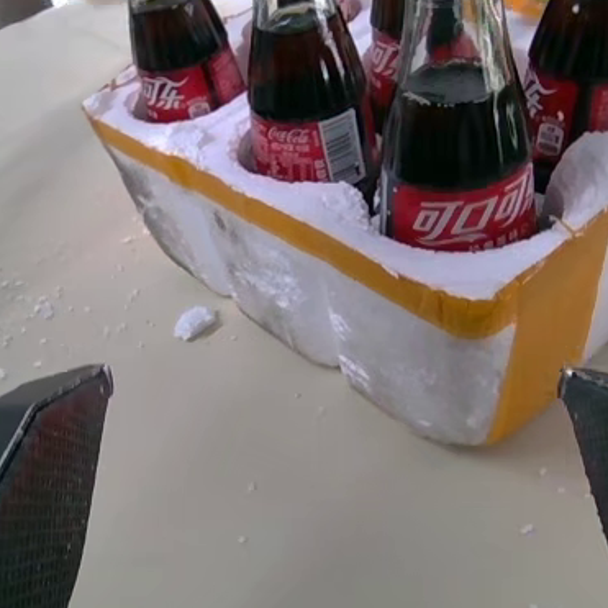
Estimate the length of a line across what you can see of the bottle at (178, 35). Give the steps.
Physical span ≈ 4.4 cm
Edges: (132, 39), (225, 31)
Span in pixels = √((225 − 132)² + (39 − 31)²) = 93 px
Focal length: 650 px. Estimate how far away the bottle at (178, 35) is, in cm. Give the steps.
Distance from the camera = focal length × physical span / span in pixels = 650 × 4.4 / 93 = 30.8 cm
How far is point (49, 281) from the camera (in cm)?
41.1
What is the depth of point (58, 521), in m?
0.079
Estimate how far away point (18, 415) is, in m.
0.076
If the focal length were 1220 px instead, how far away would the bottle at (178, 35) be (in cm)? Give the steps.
Distance from the camera = focal length × physical span / span in pixels = 1220 × 4.4 / 93 = 57.7 cm
